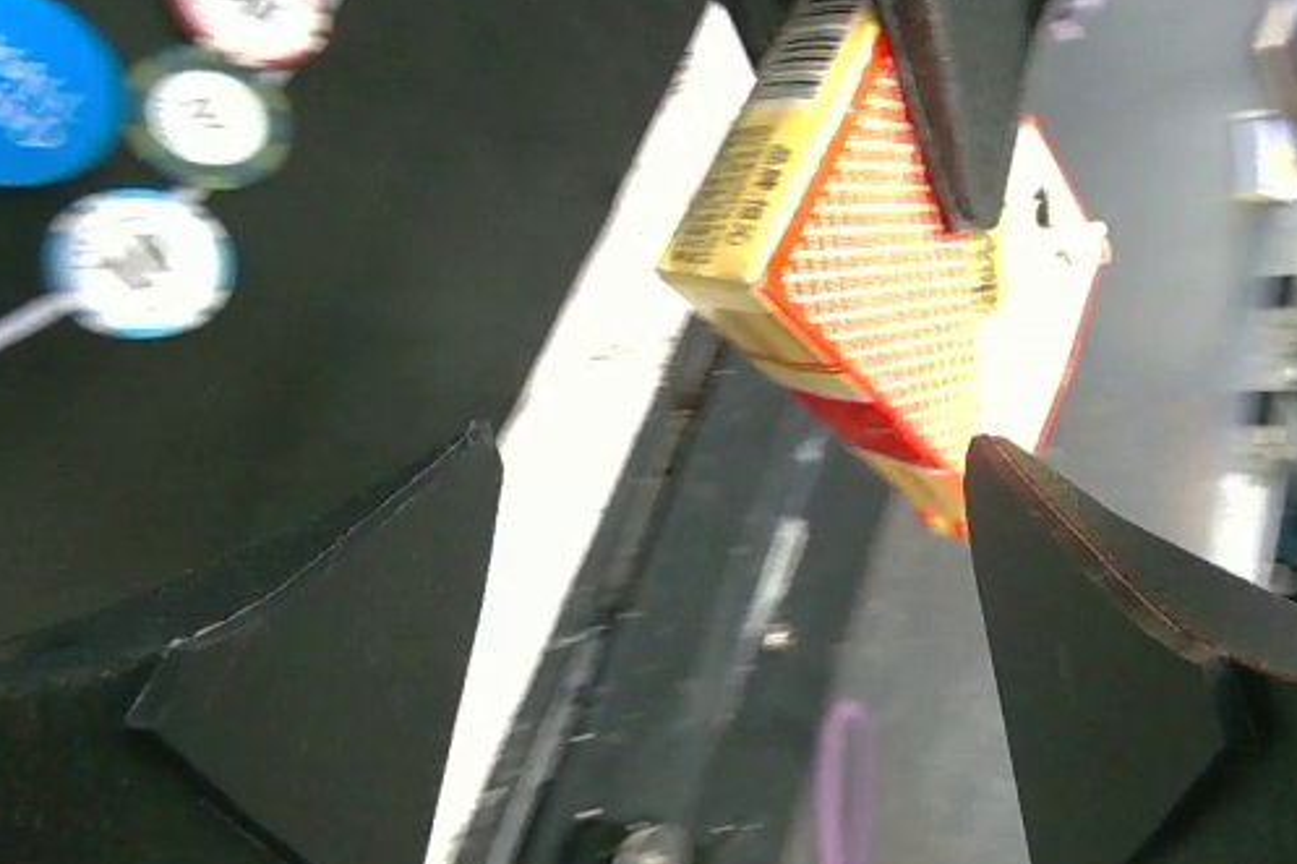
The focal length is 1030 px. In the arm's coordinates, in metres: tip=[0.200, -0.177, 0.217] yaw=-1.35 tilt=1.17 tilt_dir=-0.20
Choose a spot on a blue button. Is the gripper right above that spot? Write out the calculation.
Blue button: at (27, 82)
Spot straight below the gripper: (265, 462)
Gap right in the picture ≈ -0.066 m
Gap up in the picture ≈ 0.095 m
Picture right, in the arm's axes = (cos(yaw), sin(yaw)) = (cos(-1.35), sin(-1.35)) = (0.219, -0.976)
Picture up, in the arm's axes = (-sin(yaw), cos(yaw)) = (0.976, 0.219)
Move = gap right * picture right + gap up * picture up = -0.066 * (0.219, -0.976) + 0.095 * (0.976, 0.219) = (0.078, 0.085) m
New position = tip + move = (0.200, -0.177) + (0.078, 0.085) = (0.278, -0.092) m
Distance to move = sqrt(0.078^2 + 0.085^2) = 0.115 m
Lined up (within 0.02 m)? 0.115 >= 0.02, so no
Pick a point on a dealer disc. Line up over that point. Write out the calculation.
Dealer disc: at (137, 259)
Spot straight below the gripper: (265, 462)
Gap right in the picture ≈ -0.038 m
Gap up in the picture ≈ 0.054 m
Picture right, in the arm's axes = (cos(yaw), sin(yaw)) = (cos(-1.35), sin(-1.35)) = (0.219, -0.976)
Picture up, in the arm's axes = (-sin(yaw), cos(yaw)) = (0.976, 0.219)
Move = gap right * picture right + gap up * picture up = -0.038 * (0.219, -0.976) + 0.054 * (0.976, 0.219) = (0.044, 0.049) m
New position = tip + move = (0.200, -0.177) + (0.044, 0.049) = (0.244, -0.128) m
Distance to move = sqrt(0.044^2 + 0.049^2) = 0.066 m
Lined up before moving (within 0.02 m)? 0.066 >= 0.02, so no
